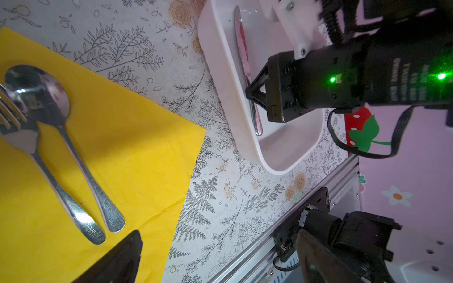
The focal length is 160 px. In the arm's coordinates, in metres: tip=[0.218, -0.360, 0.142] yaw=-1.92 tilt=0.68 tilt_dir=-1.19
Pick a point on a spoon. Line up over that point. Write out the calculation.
Spoon: at (36, 93)
Going straight down, the gripper lands at: (166, 188)
Error right in the picture ~ -0.107 m
Error up in the picture ~ 0.092 m
Picture right, in the arm's axes = (cos(yaw), sin(yaw)) = (cos(-1.92), sin(-1.92)) = (-0.342, -0.940)
Picture up, in the arm's axes = (-sin(yaw), cos(yaw)) = (0.940, -0.342)
Move = error right * picture right + error up * picture up = -0.107 * (-0.342, -0.940) + 0.092 * (0.940, -0.342) = (0.123, 0.069) m
New position = tip + move = (0.218, -0.360) + (0.123, 0.069) = (0.341, -0.291) m
Distance to move = sqrt(0.123**2 + 0.069**2) = 0.141 m
Lined up to begin with (within 0.02 m)? 0.141 >= 0.02, so no
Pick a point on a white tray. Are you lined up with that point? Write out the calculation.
White tray: at (280, 156)
Going straight down, the gripper lands at: (166, 188)
Error right in the picture ~ 0.173 m
Error up in the picture ~ 0.032 m
Picture right, in the arm's axes = (cos(yaw), sin(yaw)) = (cos(-1.92), sin(-1.92)) = (-0.342, -0.940)
Picture up, in the arm's axes = (-sin(yaw), cos(yaw)) = (0.940, -0.342)
Move = error right * picture right + error up * picture up = 0.173 * (-0.342, -0.940) + 0.032 * (0.940, -0.342) = (-0.029, -0.174) m
New position = tip + move = (0.218, -0.360) + (-0.029, -0.174) = (0.189, -0.534) m
Distance to move = sqrt((-0.029)**2 + (-0.174)**2) = 0.176 m
Lined up (within 0.02 m)? 0.176 >= 0.02, so no
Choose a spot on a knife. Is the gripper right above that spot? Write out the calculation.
Knife: at (238, 20)
Going straight down, the gripper lands at: (166, 188)
Error right in the picture ~ 0.108 m
Error up in the picture ~ 0.231 m
Picture right, in the arm's axes = (cos(yaw), sin(yaw)) = (cos(-1.92), sin(-1.92)) = (-0.342, -0.940)
Picture up, in the arm's axes = (-sin(yaw), cos(yaw)) = (0.940, -0.342)
Move = error right * picture right + error up * picture up = 0.108 * (-0.342, -0.940) + 0.231 * (0.940, -0.342) = (0.180, -0.181) m
New position = tip + move = (0.218, -0.360) + (0.180, -0.181) = (0.398, -0.541) m
Distance to move = sqrt(0.180**2 + (-0.181)**2) = 0.255 m
Lined up (within 0.02 m)? 0.255 >= 0.02, so no
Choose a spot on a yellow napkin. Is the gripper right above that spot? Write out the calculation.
Yellow napkin: at (137, 144)
Going straight down, the gripper lands at: (166, 188)
Error right in the picture ~ -0.033 m
Error up in the picture ~ 0.052 m
Picture right, in the arm's axes = (cos(yaw), sin(yaw)) = (cos(-1.92), sin(-1.92)) = (-0.342, -0.940)
Picture up, in the arm's axes = (-sin(yaw), cos(yaw)) = (0.940, -0.342)
Move = error right * picture right + error up * picture up = -0.033 * (-0.342, -0.940) + 0.052 * (0.940, -0.342) = (0.060, 0.013) m
New position = tip + move = (0.218, -0.360) + (0.060, 0.013) = (0.278, -0.347) m
Distance to move = sqrt(0.060**2 + 0.013**2) = 0.061 m
Lined up (within 0.02 m)? 0.061 >= 0.02, so no
